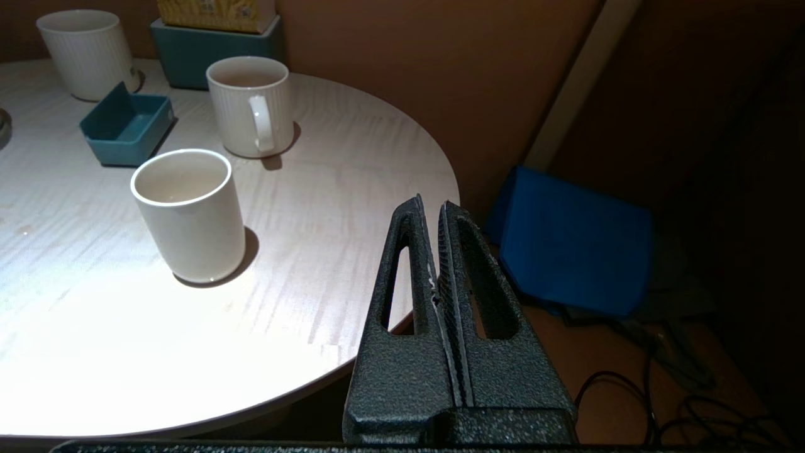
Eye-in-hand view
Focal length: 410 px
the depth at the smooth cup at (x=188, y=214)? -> About 0.302 m
